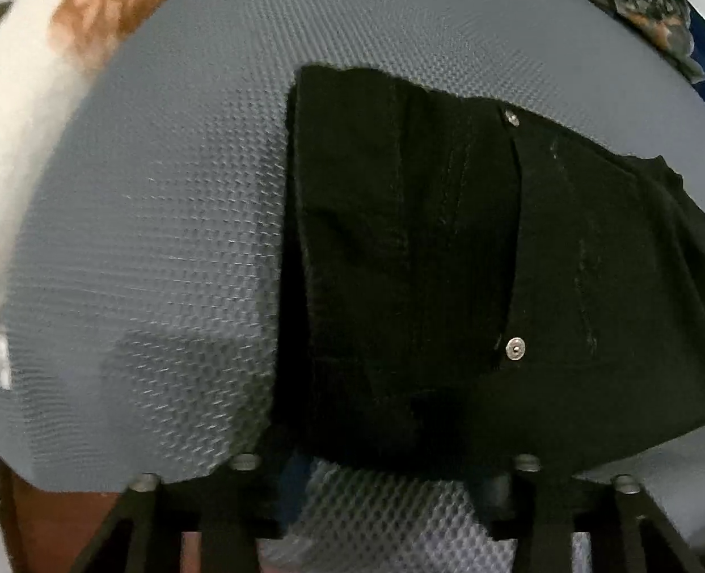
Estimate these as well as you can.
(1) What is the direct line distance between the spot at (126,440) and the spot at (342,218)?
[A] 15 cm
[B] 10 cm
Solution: A
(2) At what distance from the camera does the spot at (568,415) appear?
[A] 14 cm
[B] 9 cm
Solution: A
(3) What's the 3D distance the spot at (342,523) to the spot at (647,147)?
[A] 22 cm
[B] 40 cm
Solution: B
